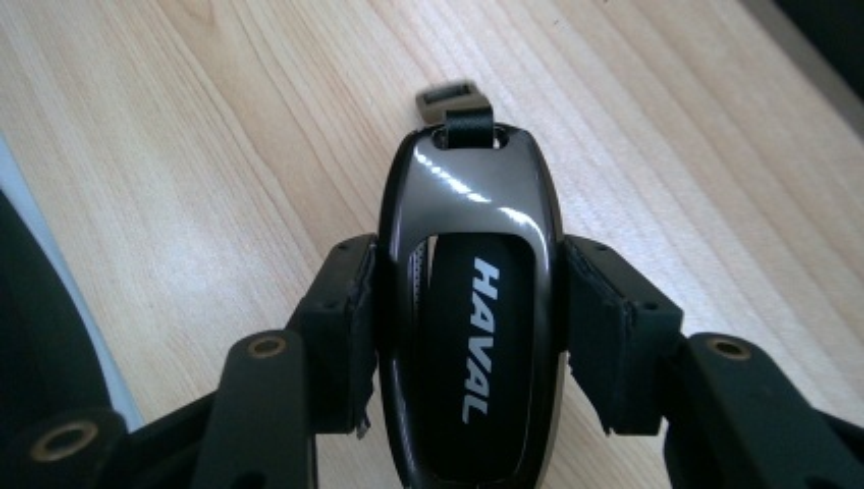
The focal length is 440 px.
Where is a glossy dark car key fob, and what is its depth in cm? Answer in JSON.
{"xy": [469, 335], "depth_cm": 8.5}
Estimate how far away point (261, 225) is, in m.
0.16
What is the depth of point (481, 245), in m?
0.09
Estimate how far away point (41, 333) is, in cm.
16.4
